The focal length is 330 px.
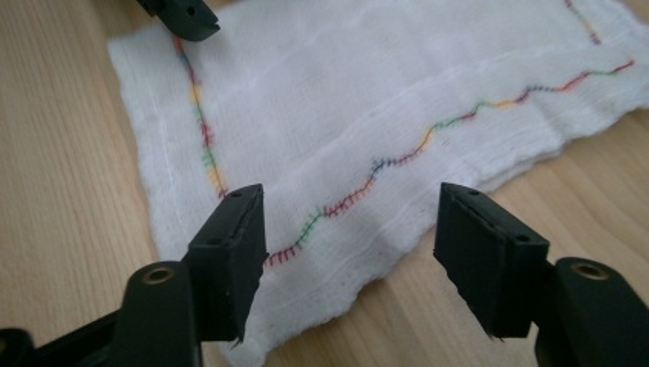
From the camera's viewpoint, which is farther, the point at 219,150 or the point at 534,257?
the point at 219,150

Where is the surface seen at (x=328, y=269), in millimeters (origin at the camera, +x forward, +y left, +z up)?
(129, -2, -33)

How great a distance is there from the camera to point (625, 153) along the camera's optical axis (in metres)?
0.165

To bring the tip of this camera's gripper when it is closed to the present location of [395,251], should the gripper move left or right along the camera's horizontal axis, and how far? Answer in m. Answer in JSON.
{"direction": "right", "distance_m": 0.020}

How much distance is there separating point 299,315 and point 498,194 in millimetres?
102

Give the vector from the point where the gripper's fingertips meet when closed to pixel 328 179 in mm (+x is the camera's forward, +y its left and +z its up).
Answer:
(32, 7, 10)

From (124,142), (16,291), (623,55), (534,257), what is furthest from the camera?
(623,55)

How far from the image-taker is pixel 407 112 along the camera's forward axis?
6.43 inches

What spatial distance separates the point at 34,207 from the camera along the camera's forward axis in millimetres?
129

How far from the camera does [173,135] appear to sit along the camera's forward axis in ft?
0.482

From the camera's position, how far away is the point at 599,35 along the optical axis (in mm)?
199

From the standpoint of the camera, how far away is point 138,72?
15.9 cm

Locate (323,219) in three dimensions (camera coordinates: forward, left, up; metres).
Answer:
(0.137, 0.000, -0.014)

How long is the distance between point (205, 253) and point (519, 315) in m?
0.067

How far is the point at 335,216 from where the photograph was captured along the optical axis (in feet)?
0.453

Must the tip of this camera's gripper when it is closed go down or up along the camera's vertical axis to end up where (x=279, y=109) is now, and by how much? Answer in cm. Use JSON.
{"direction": "up", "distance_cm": 4.4}

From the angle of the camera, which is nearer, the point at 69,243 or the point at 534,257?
the point at 534,257

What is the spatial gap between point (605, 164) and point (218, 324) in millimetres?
189

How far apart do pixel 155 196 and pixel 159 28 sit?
9.5cm

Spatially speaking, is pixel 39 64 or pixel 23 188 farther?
pixel 39 64

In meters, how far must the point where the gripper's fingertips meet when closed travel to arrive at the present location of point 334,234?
0.026

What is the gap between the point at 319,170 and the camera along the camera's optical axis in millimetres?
146

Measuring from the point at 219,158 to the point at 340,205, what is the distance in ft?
0.184

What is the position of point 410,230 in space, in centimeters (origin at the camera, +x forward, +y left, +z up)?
(13.9, -3.7, -1.9)

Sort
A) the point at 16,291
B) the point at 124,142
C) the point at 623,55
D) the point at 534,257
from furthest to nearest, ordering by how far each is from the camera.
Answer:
the point at 623,55
the point at 124,142
the point at 16,291
the point at 534,257

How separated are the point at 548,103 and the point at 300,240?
14.9cm

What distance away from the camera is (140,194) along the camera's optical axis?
0.441ft
